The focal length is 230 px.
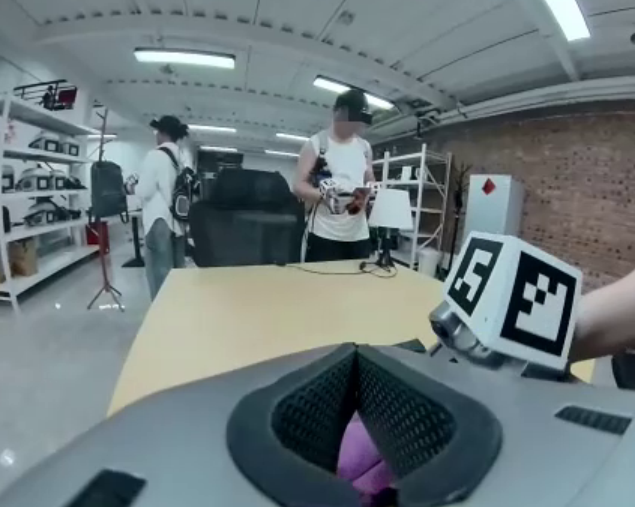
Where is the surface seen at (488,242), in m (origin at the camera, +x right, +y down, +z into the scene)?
(0.111, -0.006, 0.122)

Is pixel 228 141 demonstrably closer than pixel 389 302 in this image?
No

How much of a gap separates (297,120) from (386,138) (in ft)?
6.541

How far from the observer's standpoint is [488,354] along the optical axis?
0.104 m

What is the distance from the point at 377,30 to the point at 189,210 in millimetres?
2536

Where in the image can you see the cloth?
[365, 455]

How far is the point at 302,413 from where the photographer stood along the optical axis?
2.93 inches

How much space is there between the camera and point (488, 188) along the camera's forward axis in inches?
81.56

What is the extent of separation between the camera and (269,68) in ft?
8.809

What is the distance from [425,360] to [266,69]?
3.882m

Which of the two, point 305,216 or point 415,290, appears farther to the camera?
point 305,216

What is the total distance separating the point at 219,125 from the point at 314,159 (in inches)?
194.90

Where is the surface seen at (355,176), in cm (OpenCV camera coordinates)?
(17.3, -36.9, 102.6)

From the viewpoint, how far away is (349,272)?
945 mm

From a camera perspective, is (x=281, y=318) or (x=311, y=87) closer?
(x=281, y=318)

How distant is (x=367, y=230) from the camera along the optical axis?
1185mm

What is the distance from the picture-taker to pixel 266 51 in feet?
6.540

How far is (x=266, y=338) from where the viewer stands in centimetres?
47.6
